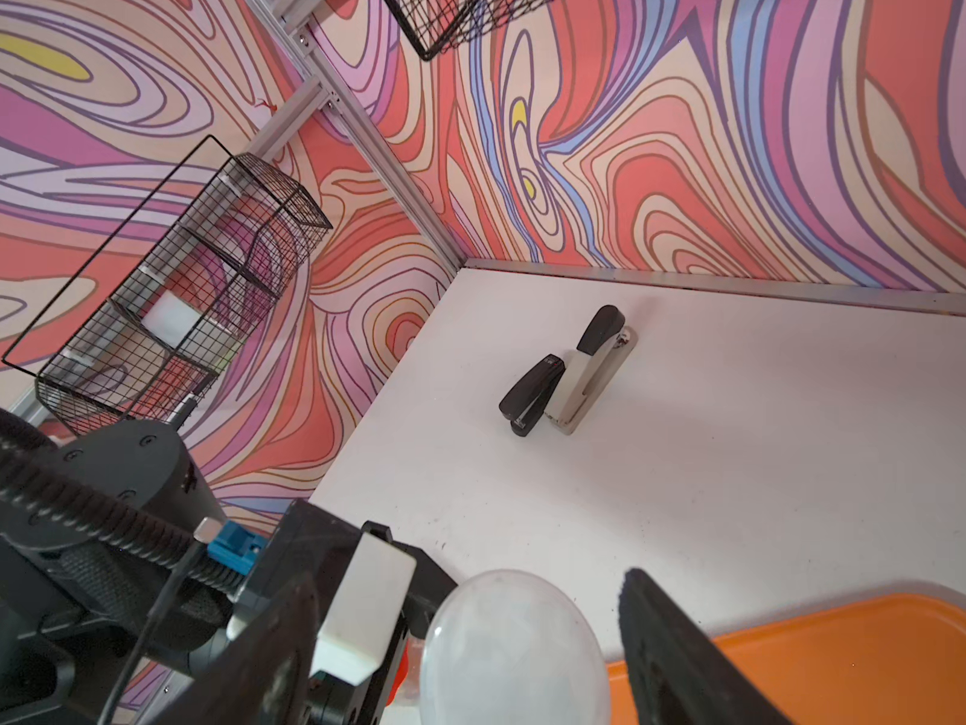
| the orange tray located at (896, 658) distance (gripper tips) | 360 mm |
